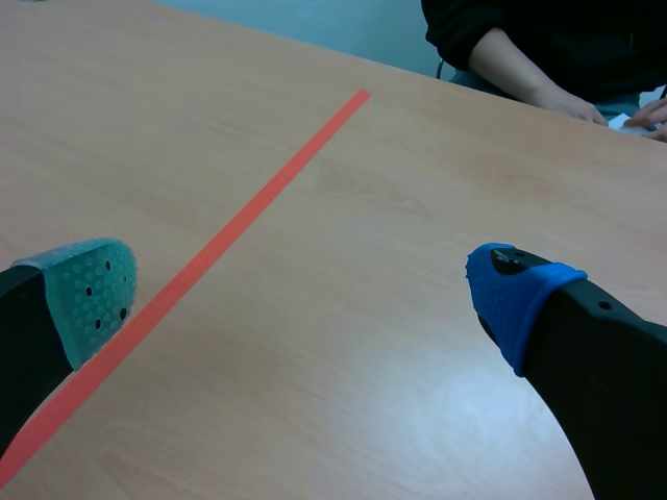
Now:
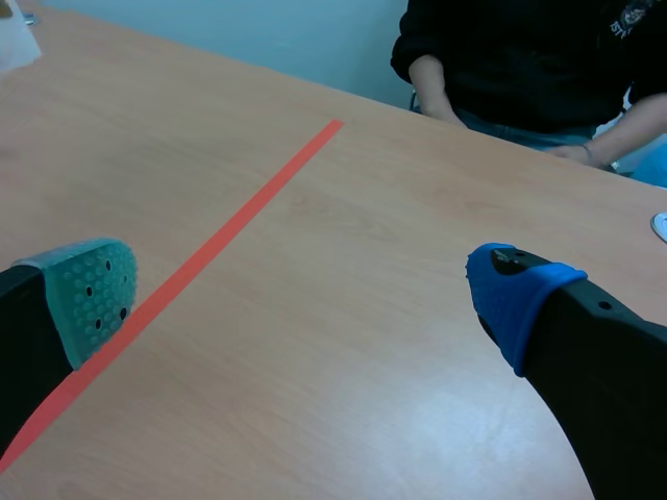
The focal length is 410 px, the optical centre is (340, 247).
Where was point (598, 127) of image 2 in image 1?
[642, 94]
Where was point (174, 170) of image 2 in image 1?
[200, 145]
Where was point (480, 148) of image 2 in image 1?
[515, 117]
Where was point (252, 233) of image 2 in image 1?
[280, 209]
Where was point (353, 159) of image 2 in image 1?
[382, 131]
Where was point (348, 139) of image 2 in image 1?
[376, 110]
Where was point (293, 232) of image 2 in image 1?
[322, 207]
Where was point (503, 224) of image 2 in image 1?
[541, 196]
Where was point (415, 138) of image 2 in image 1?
[446, 107]
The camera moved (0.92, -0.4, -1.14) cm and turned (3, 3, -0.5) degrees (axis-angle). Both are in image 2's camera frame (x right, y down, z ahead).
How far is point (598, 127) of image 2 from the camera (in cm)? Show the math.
Same point in image 1: (642, 94)
Lens distortion: small
With the camera's turn undone = (642, 94) rotated by (-3, -3, 0.5) degrees = (606, 125)
Parallax in x = 606 − 598 = 8 px, too small to triangulate
Depth by eye ≈ 78.8 cm
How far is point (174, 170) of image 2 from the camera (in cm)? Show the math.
Same point in image 1: (200, 145)
Lens distortion: small
With the camera's turn undone = (200, 145) rotated by (-3, -3, 0.5) degrees = (178, 164)
Parallax in y = 164 − 170 = -6 px, too small to triangulate
Depth by eye ≈ 48.9 cm
